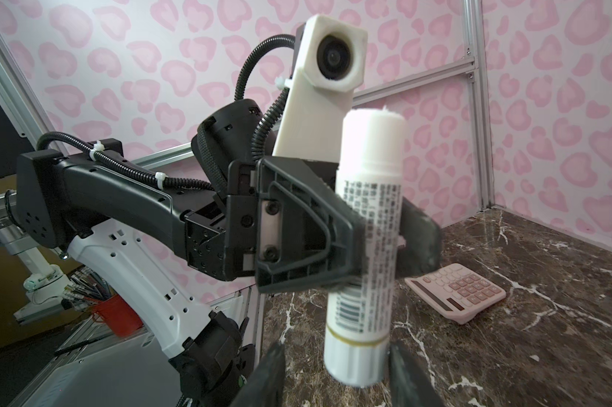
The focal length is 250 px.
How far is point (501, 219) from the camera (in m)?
0.674
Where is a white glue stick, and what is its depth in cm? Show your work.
Pixel: (370, 173)
Edges: (355, 386), (374, 109)
Size in pixels = sqrt((374 - 355)^2 + (386 - 109)^2) = 278 px
Physical size: about 9.0 cm
Depth = focal length * physical size / size in pixels = 250 * 9.0 / 278 = 8.1 cm
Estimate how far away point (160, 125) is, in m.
0.584
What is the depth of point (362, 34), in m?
0.135
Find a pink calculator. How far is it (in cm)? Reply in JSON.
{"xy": [454, 289], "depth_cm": 47.2}
